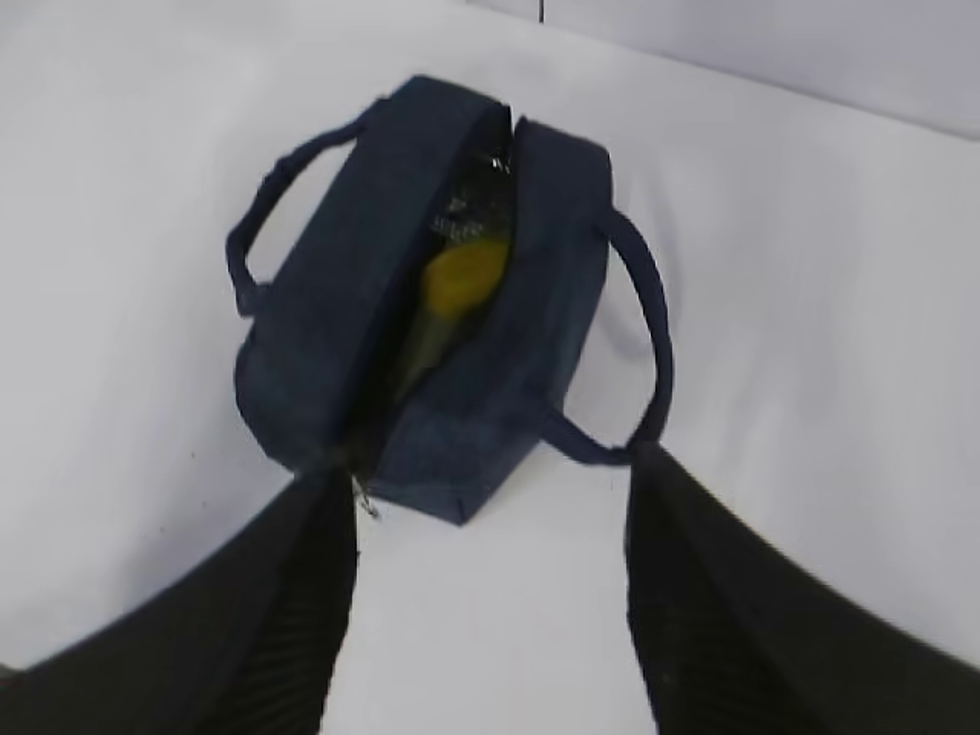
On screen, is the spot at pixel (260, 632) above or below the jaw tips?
below
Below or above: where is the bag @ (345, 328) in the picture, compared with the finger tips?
above
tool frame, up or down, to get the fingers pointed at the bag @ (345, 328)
down
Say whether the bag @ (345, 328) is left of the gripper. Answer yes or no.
yes
